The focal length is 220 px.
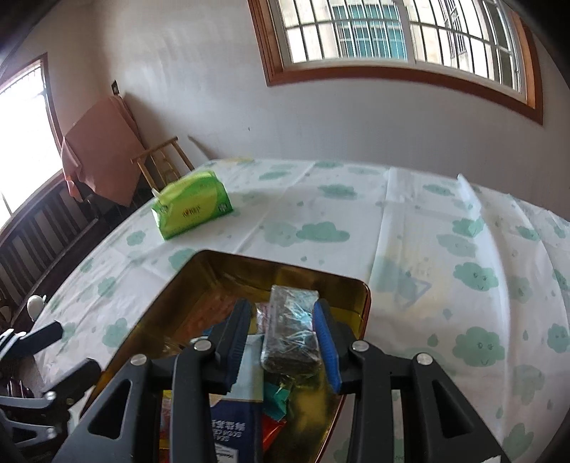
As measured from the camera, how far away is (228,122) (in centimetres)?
124.1

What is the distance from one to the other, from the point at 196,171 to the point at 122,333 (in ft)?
1.74

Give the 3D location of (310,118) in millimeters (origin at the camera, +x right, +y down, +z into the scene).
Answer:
(159, -681, 1011)

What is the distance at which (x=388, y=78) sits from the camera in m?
0.69

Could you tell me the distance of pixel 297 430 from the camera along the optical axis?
0.12 meters

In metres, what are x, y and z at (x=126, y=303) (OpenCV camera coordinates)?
(-0.218, 0.082, 0.246)

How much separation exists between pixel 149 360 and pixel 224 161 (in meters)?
0.65

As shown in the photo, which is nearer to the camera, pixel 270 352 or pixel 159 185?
pixel 270 352

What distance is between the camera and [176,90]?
3.933 ft

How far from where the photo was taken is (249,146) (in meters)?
1.30

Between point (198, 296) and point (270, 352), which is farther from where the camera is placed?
point (198, 296)

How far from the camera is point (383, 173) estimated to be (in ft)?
1.29

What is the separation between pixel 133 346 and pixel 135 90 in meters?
2.29

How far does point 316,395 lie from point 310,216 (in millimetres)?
242

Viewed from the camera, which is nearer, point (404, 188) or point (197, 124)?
point (404, 188)

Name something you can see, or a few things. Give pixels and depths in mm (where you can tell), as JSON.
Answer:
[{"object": "cloth", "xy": [463, 267], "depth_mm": 194}, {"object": "dark clear-wrapped snack bar", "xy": [290, 331]}]

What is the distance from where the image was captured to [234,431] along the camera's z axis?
0.323 ft

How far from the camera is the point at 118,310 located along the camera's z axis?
0.24 meters
